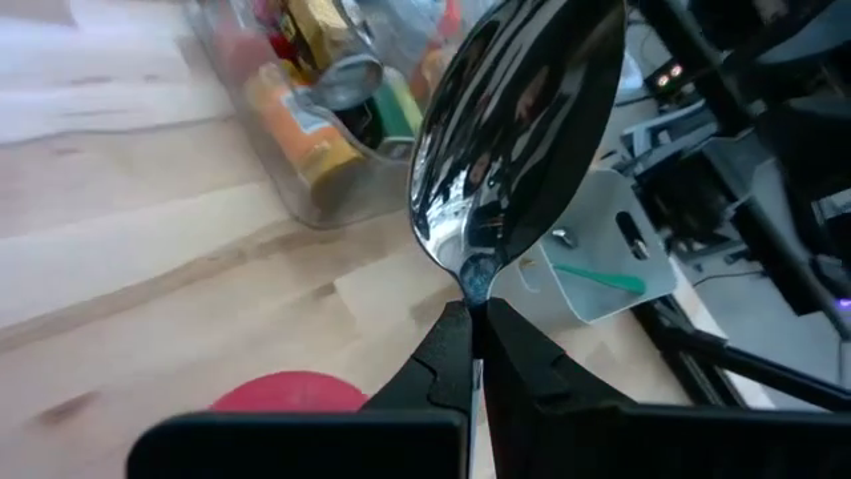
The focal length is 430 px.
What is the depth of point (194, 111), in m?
0.304
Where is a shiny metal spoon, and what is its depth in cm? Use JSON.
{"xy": [515, 120], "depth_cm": 10.1}
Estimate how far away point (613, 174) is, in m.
0.460
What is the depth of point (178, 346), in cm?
23.5
